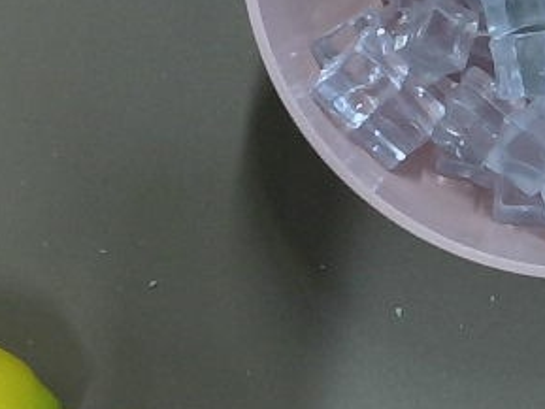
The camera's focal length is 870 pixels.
Tell me the distance between the camera and the spot at pixel (212, 95). A rough figure will do.

354 mm

How much deeper does the spot at pixel (189, 315) sit in the image than the spot at pixel (536, 32)? A rough figure will do.

102 mm

Find the distance between the spot at pixel (33, 357) and the camera. A rough figure will do.

368 mm

Estimate the camera's range to the spot at pixel (329, 212). A rough figure will do.

349 mm

Which is farther from the spot the photo was taken from, the spot at pixel (415, 319) or the spot at pixel (404, 159)?

the spot at pixel (415, 319)

Estimate, in the real 3D scene, the distance from the spot at pixel (329, 212) to the spot at pixel (189, 315). A rough figure will do.

69 mm

Can you estimate how far the spot at pixel (404, 159) is from the spot at pixel (212, 95)? A rough figure will do.

98 mm

